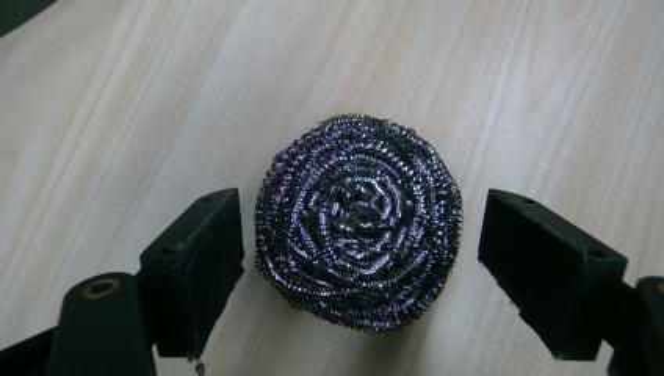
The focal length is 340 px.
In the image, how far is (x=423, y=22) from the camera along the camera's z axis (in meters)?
0.134

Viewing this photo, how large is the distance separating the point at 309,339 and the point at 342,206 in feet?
0.197

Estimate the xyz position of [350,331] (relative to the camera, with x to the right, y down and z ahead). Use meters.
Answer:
(0.006, 0.051, 0.120)

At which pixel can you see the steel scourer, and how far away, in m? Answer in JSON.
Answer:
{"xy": [357, 220], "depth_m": 0.085}

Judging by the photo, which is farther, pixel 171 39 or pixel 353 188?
pixel 171 39

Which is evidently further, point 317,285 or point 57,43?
point 57,43

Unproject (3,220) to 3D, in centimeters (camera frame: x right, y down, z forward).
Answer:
(-11.6, 1.1, 11.9)

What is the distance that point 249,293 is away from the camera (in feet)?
0.394

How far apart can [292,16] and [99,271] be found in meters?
0.118

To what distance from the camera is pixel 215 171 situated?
0.124 meters

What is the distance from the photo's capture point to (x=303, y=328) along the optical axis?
0.120 meters

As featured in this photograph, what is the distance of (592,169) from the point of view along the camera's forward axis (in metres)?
0.131

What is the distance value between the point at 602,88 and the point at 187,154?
6.45 inches

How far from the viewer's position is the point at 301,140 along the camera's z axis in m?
0.093

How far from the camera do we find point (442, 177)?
0.093 meters

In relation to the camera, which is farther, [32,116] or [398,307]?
[32,116]

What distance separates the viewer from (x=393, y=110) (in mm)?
130
